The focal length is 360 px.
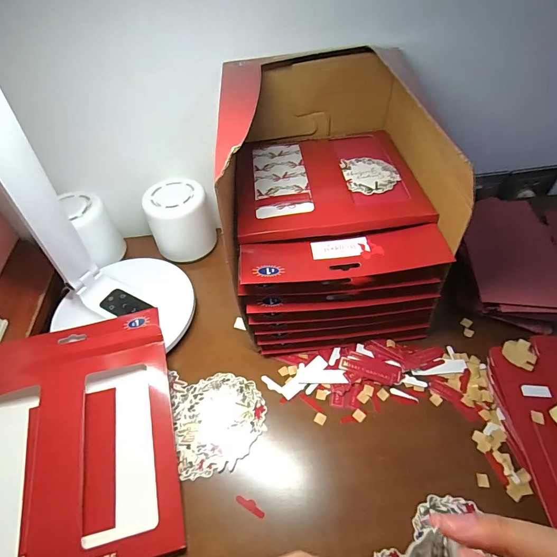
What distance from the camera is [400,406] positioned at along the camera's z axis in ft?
1.21

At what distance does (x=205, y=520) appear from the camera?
0.31 m

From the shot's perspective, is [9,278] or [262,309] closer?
[262,309]

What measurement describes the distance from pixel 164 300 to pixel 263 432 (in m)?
0.20

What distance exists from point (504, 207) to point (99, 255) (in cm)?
53.8

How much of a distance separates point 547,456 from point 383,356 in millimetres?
161

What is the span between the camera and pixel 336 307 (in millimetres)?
374

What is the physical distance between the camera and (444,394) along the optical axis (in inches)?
14.61

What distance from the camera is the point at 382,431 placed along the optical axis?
1.156 ft

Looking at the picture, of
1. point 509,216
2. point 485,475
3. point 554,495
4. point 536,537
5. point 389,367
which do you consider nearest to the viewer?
point 536,537

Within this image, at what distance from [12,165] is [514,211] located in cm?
55.5

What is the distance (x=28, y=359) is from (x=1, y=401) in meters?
0.06

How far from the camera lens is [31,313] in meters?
0.45

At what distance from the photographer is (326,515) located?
1.023 ft

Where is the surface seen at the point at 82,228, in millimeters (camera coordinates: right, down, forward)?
(-244, -62, 444)

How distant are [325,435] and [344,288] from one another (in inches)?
5.81

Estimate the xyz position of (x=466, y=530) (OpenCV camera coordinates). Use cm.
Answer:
(8.2, 10.9, 15.4)

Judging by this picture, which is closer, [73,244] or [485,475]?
[485,475]

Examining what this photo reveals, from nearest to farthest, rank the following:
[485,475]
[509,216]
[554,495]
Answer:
1. [554,495]
2. [485,475]
3. [509,216]

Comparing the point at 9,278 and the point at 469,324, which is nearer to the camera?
the point at 469,324

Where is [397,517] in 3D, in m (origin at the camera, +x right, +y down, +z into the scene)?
(0.103, 0.206, 0.308)

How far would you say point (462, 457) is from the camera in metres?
0.33

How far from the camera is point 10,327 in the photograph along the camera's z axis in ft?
1.42
